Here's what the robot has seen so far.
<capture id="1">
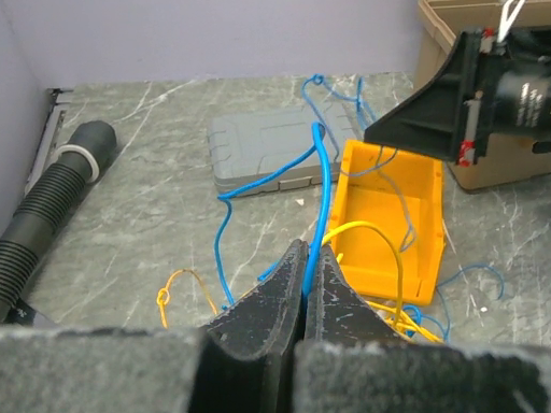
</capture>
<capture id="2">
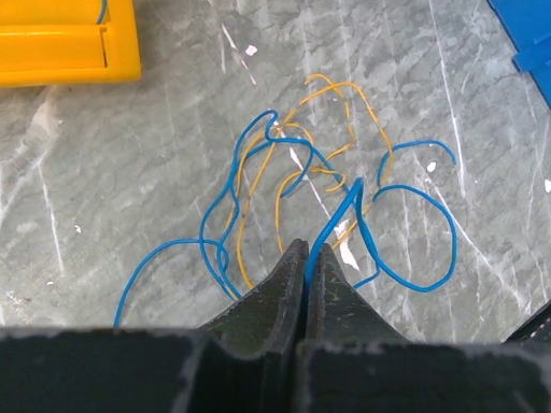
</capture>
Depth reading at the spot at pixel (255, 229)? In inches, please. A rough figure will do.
11
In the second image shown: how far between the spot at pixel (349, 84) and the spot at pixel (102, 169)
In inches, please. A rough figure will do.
6
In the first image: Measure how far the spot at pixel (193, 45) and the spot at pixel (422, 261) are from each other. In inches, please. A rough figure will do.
19
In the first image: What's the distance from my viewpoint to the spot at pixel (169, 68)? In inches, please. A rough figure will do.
30
